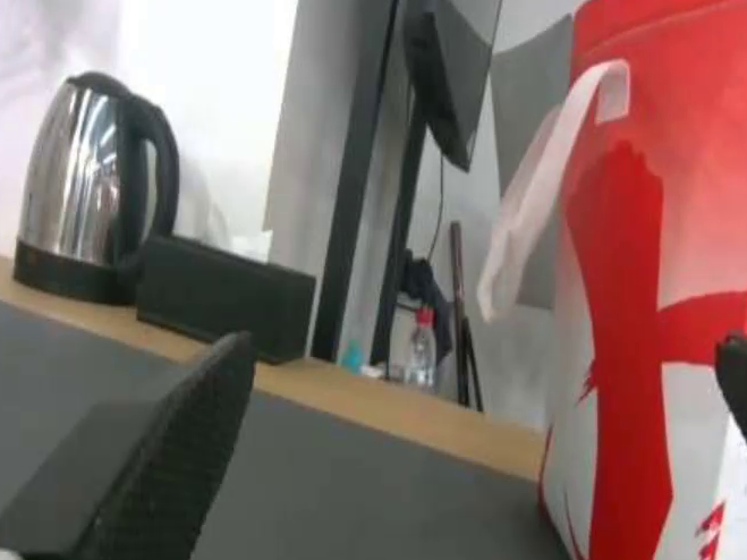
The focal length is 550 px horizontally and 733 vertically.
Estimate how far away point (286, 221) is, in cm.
95.2
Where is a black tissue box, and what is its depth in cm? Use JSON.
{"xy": [222, 293], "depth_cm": 76.5}
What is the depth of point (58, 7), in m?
0.88
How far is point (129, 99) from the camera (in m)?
0.78
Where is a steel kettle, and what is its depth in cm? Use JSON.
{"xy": [91, 195], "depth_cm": 76.9}
